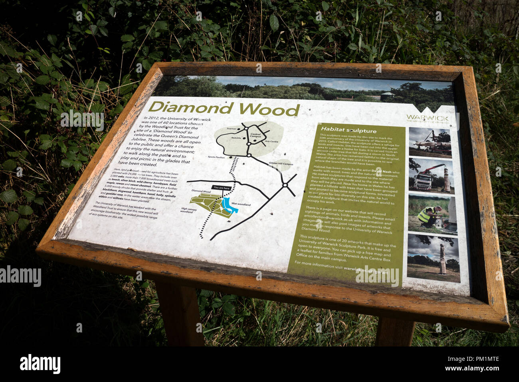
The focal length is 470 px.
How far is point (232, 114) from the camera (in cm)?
116.6
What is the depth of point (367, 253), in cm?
88.6
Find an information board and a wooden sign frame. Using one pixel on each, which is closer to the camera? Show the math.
Information board: at (296, 190), depth ≈ 99.4 cm
Wooden sign frame: at (312, 288), depth ≈ 86.3 cm
Depths: 86.3 < 99.4
Answer: wooden sign frame
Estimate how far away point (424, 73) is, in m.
1.11
